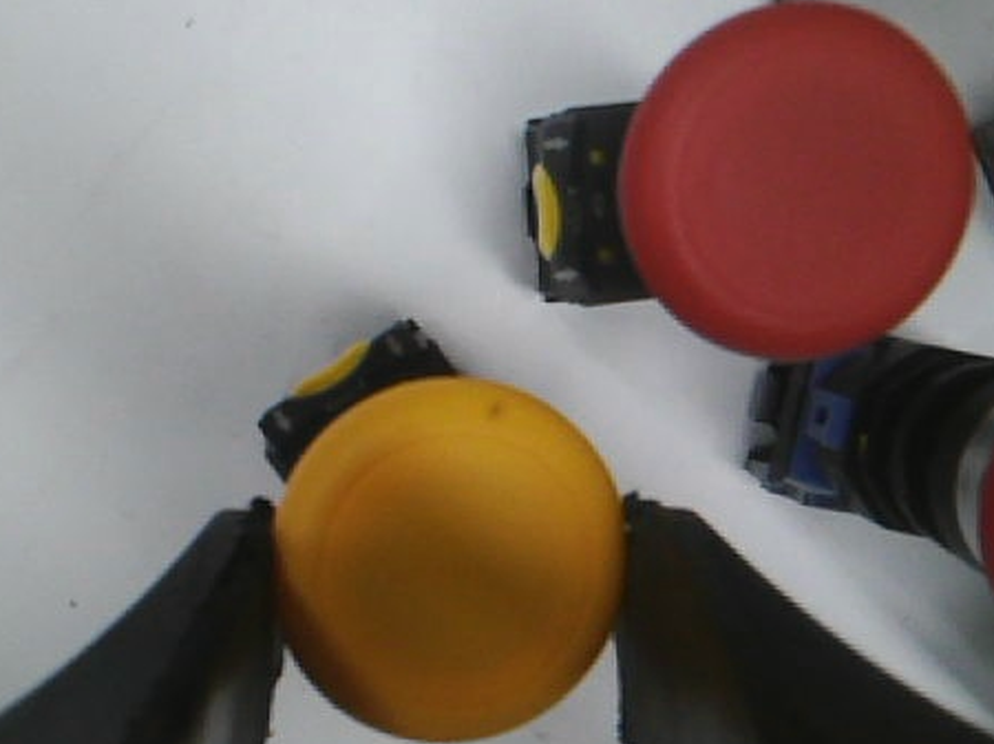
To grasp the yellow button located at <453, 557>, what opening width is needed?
roughly 3.7 centimeters
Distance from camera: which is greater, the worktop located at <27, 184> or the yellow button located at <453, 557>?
The worktop, I'd say.
